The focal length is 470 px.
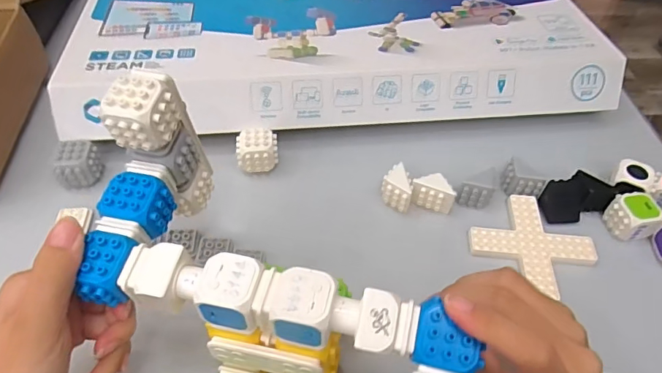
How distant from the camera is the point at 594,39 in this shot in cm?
48.3

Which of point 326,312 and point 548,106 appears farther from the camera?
point 548,106

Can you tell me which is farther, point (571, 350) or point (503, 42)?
point (503, 42)

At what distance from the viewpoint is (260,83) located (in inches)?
16.90

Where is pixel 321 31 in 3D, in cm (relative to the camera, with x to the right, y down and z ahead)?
(-1.0, -16.3, 48.9)

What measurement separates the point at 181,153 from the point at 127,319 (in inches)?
4.06

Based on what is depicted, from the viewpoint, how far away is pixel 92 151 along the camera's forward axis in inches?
16.35

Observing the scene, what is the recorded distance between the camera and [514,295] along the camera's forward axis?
0.811 feet

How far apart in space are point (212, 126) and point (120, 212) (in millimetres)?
181

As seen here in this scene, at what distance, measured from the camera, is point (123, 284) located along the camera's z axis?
0.797 ft

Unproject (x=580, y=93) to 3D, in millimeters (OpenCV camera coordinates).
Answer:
(252, -93, 470)

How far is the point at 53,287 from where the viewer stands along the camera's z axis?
234mm

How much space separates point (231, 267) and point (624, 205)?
339mm

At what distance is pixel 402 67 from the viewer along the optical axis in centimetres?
45.0

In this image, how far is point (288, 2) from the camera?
533 mm

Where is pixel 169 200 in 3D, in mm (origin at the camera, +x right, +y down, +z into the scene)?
(-98, 8, 284)

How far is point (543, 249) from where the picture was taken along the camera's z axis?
0.392 metres

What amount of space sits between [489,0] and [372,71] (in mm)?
206

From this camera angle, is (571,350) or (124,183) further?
(124,183)

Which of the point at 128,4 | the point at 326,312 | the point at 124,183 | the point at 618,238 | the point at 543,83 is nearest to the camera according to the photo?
the point at 326,312

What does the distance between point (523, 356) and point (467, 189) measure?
8.85 inches

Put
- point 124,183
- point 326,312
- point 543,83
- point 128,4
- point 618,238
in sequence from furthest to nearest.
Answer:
point 128,4 → point 543,83 → point 618,238 → point 124,183 → point 326,312

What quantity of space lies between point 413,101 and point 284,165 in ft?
0.459
